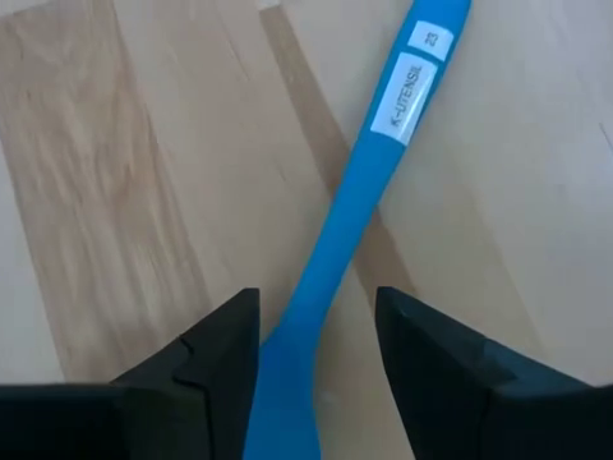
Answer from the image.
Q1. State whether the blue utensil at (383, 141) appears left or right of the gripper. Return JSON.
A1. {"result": "right"}

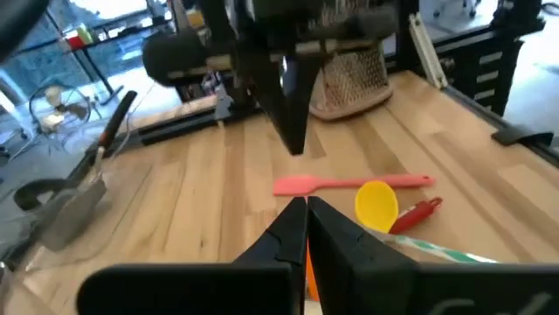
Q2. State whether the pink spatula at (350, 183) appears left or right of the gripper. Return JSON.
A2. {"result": "right"}

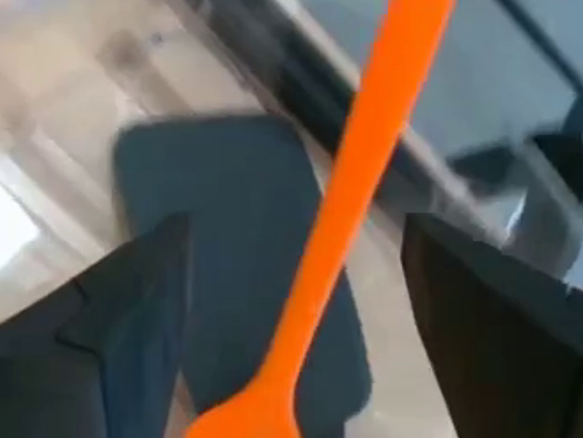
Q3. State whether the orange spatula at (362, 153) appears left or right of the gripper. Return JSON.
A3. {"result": "right"}

